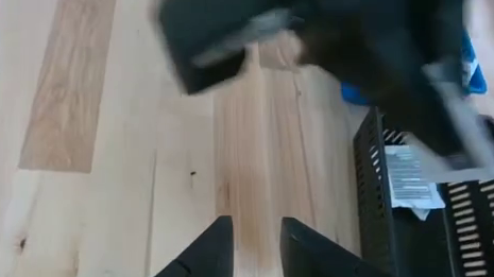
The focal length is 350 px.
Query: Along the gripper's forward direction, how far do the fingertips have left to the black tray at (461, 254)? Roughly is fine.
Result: approximately 13 cm
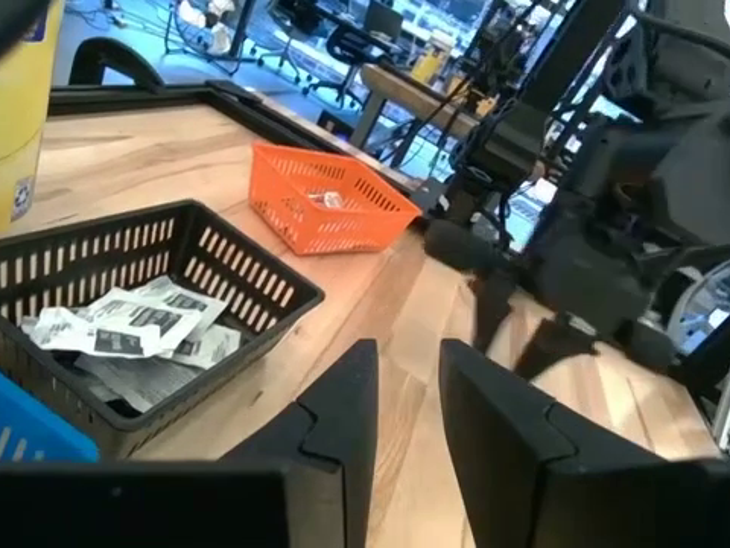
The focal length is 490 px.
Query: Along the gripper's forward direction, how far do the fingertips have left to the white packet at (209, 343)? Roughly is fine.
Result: approximately 17 cm
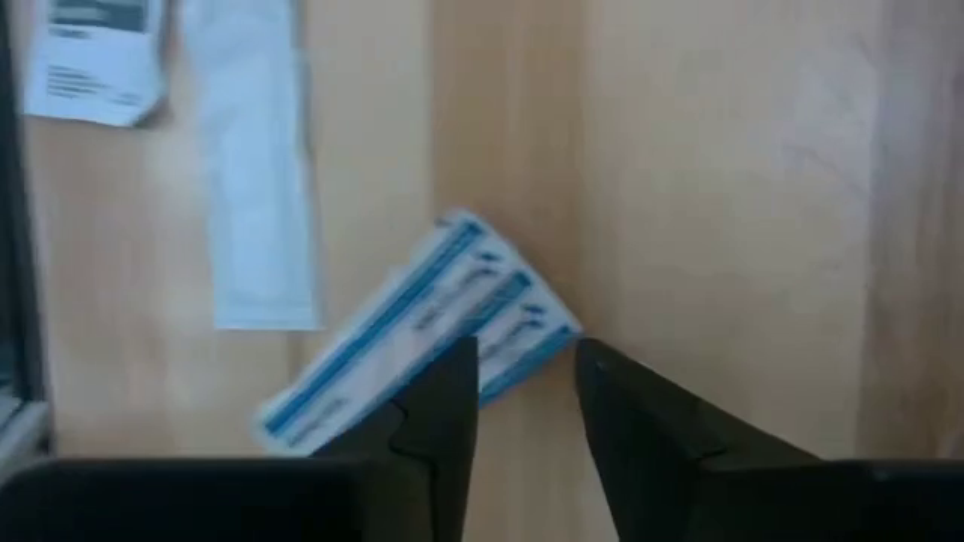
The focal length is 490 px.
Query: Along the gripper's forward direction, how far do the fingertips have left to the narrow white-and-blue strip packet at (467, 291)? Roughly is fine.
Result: approximately 1 cm
